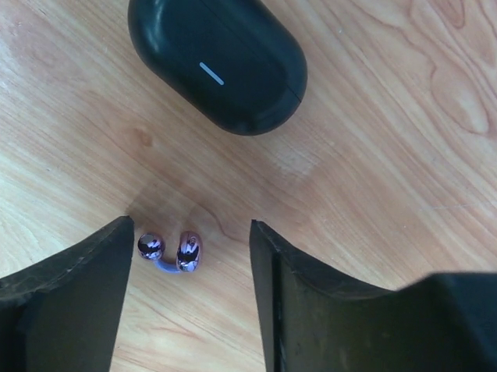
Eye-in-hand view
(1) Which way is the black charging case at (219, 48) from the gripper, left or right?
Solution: right
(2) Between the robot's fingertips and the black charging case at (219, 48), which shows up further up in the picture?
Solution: the black charging case at (219, 48)
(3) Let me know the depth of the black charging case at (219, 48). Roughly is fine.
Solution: approximately 0.10 m
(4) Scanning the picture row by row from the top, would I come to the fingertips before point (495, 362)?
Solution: yes
